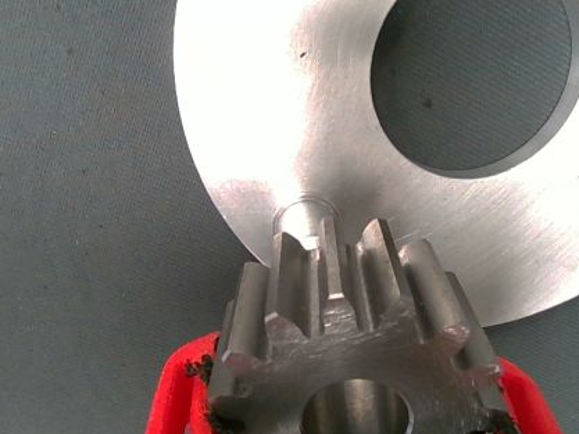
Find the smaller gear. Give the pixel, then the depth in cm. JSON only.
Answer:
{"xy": [354, 369], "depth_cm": 7.4}

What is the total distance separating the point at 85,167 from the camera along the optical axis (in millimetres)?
135

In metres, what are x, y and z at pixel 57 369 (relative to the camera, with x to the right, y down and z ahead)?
(-0.068, 0.045, 0.156)

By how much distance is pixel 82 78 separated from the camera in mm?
127

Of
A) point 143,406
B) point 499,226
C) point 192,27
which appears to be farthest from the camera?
point 143,406

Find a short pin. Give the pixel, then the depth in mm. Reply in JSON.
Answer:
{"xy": [304, 219], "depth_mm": 132}

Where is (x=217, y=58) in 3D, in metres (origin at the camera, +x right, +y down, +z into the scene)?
(-0.016, -0.035, 0.122)

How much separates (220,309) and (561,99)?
10.5 centimetres

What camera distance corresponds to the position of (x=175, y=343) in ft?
0.508

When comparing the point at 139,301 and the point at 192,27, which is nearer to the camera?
the point at 192,27

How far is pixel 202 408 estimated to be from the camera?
3.01 inches

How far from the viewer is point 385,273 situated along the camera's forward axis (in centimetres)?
7.6

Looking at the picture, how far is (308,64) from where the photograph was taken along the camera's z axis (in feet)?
0.404

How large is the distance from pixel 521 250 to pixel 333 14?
0.256 ft

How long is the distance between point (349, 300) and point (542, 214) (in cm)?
9.1

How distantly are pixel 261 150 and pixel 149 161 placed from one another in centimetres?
2.9

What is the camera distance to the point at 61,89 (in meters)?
0.128

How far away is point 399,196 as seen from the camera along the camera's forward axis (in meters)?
0.136

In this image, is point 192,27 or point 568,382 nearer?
point 192,27
